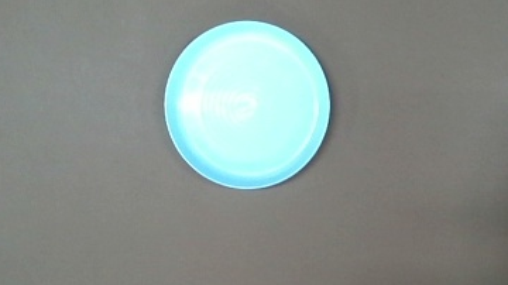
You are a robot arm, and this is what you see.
Q1. How much is the width of the light blue plate?
A1. 18.5 cm

Q2. For this image, determine the depth of the light blue plate.
A2. 62.1 cm

